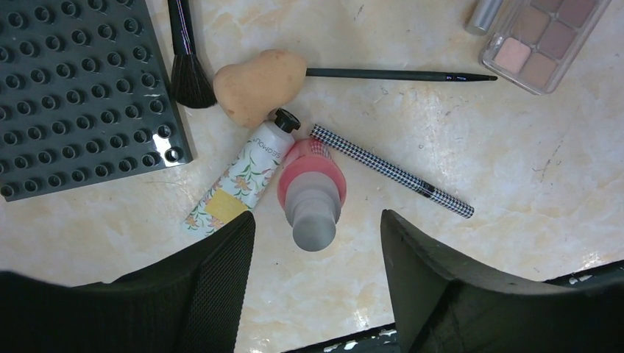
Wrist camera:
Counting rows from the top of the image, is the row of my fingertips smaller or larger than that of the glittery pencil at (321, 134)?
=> larger
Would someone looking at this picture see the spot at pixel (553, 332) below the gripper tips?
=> yes
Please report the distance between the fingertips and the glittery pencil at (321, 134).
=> 7.8 cm
